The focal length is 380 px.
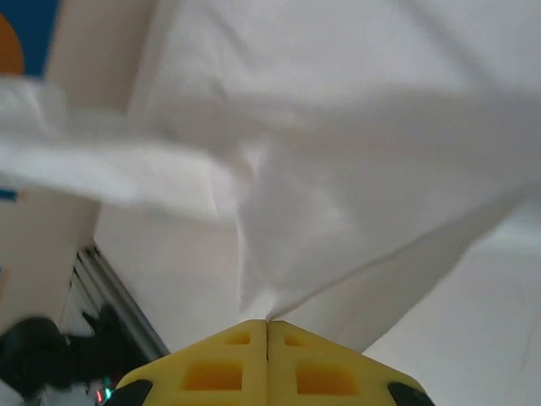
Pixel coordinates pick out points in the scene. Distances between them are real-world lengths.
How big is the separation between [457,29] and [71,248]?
74.5cm

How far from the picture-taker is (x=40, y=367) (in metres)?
0.42

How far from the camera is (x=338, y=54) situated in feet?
0.98

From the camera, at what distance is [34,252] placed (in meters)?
0.69

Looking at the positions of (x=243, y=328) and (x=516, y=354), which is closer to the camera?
(x=243, y=328)

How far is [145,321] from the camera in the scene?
484 mm

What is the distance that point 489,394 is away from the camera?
0.19 m

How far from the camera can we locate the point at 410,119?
0.800ft

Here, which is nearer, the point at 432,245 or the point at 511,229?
the point at 511,229

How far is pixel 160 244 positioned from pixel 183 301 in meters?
0.10

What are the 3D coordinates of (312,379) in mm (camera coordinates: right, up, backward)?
(8, -34, -72)

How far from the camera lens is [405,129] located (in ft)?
0.80

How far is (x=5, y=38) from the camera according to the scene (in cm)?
58.8

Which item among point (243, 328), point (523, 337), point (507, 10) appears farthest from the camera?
point (507, 10)

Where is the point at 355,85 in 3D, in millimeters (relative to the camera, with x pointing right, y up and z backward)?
(63, 88, -282)

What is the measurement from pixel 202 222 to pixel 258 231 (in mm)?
120

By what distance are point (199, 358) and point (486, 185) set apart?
19.1cm
